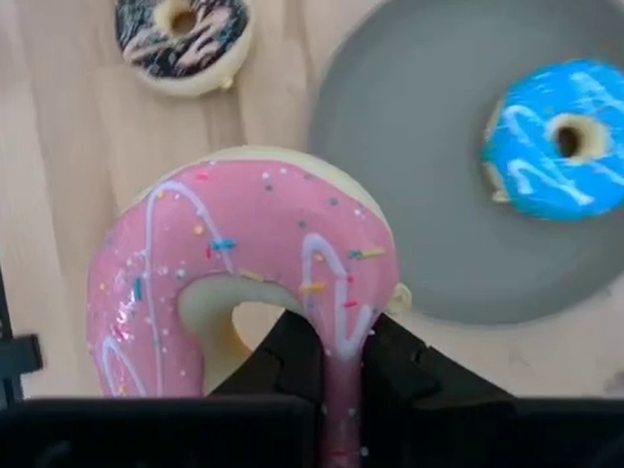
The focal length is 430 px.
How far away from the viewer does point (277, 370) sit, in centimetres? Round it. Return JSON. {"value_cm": 7}
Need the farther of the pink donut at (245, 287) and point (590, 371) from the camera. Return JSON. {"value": "point (590, 371)"}
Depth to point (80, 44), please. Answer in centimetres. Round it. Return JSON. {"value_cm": 27}
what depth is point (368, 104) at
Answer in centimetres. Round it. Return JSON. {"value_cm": 26}
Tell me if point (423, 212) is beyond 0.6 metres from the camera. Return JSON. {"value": false}
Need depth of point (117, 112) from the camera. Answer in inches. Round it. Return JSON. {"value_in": 11}
